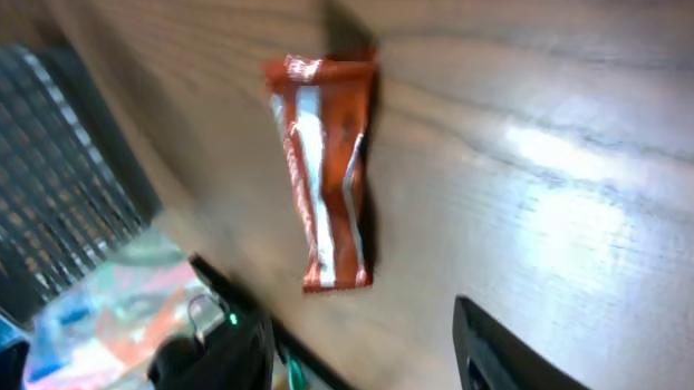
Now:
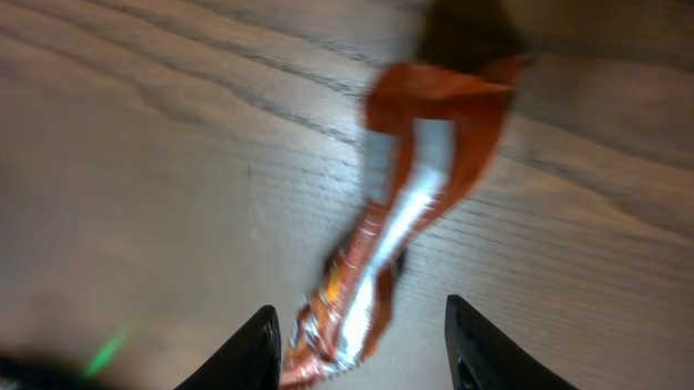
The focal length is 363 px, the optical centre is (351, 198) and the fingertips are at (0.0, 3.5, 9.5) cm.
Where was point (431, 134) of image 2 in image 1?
[303, 93]
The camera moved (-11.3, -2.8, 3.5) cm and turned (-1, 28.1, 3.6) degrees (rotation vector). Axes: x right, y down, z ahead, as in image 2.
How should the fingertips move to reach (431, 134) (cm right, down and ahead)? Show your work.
In image 1: (303, 93)
Lens distortion: small
Without the rotation = (303, 93) rotated by (1, -28.1, -3.6) degrees = (81, 72)
Disparity in x = 81 − 431 = -350 px
Pixels from centre = 81 − 351 = -270 px
Depth = (focal length × move right − pixels from centre × move ahead) ÷ disparity = (363 × (-11.3) − (-270) × 3.5) ÷ (-350) = (-4101.9 − (-945)) ÷ (-350) = -3156.9 ÷ (-350) = 9.0 cm
Right of the camera = (x − centre x) × depth ÷ focal length = (431 − 351) × 9.0 ÷ 363 = 2.0 cm
Down from the camera = (y − centre y) × depth ÷ focal length = (134 − 198) × 9.0 ÷ 363 = -1.6 cm
Offset = (right, down, depth) − fingertips = (2.0, -1.6, 9.0) − (0.0, 3.5, 9.5) = (2.0, -5.1, -0.5) cm
Between the fingers? no
